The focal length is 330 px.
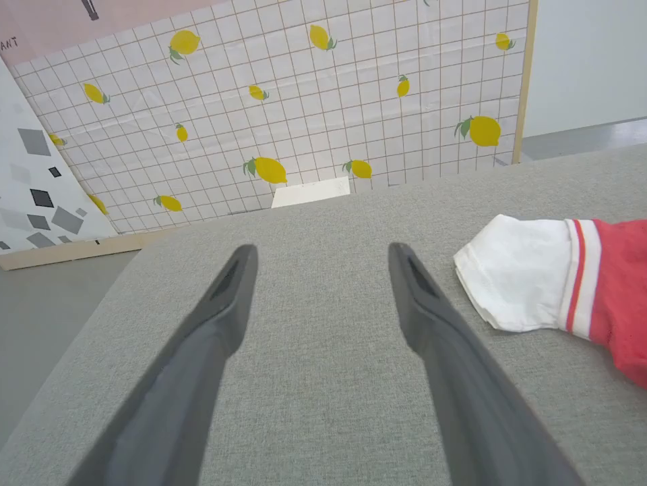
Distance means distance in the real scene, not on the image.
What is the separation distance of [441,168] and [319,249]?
72.1 cm

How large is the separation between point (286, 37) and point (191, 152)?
401mm

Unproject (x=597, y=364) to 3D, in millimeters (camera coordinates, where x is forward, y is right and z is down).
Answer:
(202, 167, 74)

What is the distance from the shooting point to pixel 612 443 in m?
0.172

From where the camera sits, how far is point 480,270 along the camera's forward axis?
0.830 feet

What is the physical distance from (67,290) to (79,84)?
2.201ft

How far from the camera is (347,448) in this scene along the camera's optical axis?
0.197m

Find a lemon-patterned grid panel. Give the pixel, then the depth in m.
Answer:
[297,115], 0.849 m

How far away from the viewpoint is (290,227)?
0.399 m

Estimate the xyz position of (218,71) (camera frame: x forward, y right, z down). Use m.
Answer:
(0.778, -0.258, -0.425)

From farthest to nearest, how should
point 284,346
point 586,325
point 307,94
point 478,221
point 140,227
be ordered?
point 140,227
point 307,94
point 478,221
point 284,346
point 586,325

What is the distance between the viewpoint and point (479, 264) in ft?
0.838

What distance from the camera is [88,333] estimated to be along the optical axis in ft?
1.130

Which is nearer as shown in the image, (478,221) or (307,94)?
(478,221)

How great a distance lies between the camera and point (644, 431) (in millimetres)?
173

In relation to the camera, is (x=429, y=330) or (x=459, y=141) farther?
(x=459, y=141)

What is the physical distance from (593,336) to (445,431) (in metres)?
0.199

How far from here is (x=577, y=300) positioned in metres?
0.218
